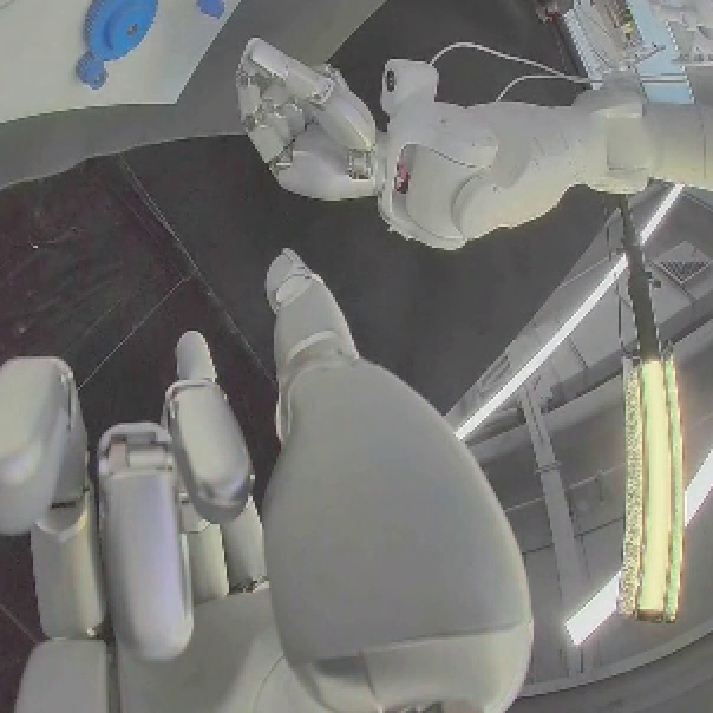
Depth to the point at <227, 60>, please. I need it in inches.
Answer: Estimated at 12.9 in.
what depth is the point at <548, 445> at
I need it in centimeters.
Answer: Close to 233.1 cm.
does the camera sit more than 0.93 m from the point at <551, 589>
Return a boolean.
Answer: True
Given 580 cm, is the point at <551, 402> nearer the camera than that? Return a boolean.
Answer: True
